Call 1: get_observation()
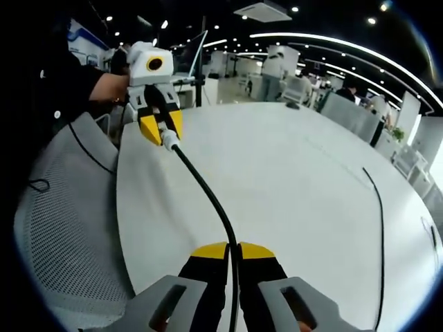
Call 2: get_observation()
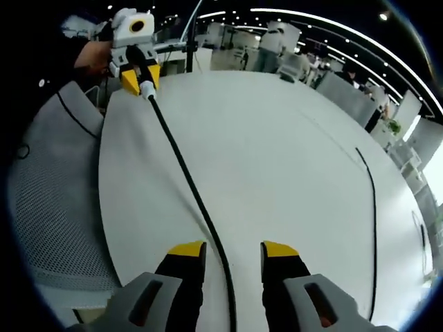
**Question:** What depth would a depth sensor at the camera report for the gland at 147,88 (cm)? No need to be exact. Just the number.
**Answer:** 15

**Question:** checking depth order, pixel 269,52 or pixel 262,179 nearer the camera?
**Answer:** pixel 262,179

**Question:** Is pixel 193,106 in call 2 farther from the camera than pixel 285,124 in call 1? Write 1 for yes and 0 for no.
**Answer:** 0

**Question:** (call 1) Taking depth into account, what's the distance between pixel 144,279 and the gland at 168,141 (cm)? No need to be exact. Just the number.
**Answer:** 18

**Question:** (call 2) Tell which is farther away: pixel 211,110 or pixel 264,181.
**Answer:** pixel 211,110

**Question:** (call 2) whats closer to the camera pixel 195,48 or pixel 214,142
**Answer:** pixel 214,142

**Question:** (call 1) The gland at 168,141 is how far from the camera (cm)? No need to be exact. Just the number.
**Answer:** 17

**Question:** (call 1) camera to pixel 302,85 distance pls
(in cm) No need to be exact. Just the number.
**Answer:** 236

